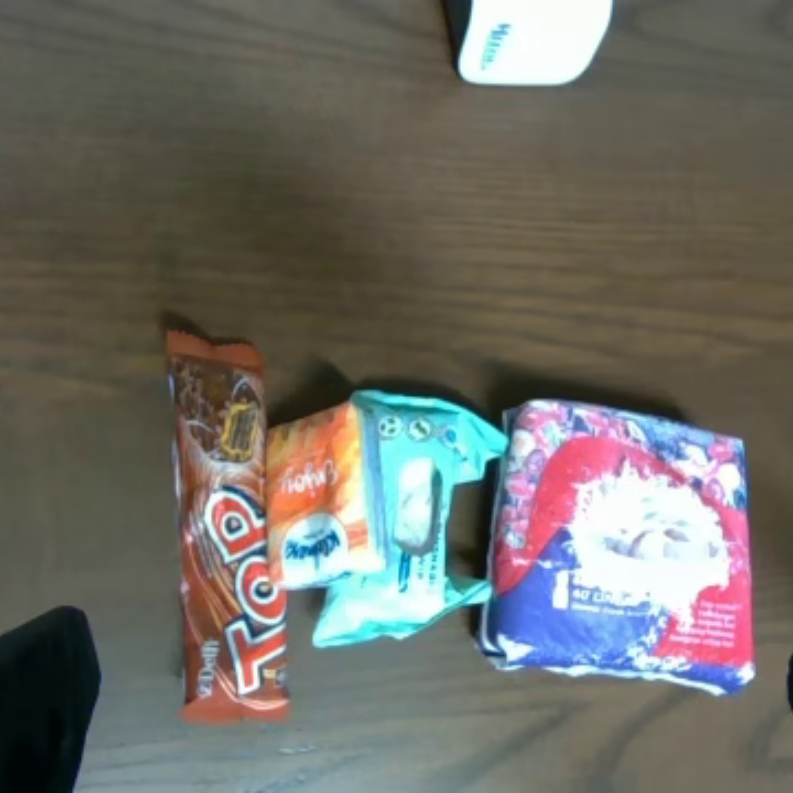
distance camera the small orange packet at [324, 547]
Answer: ~30.4 cm
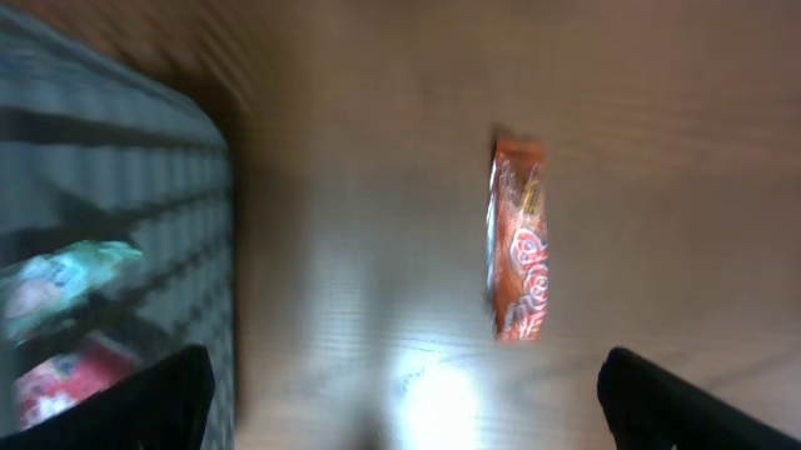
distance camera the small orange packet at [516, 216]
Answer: ~37.6 cm
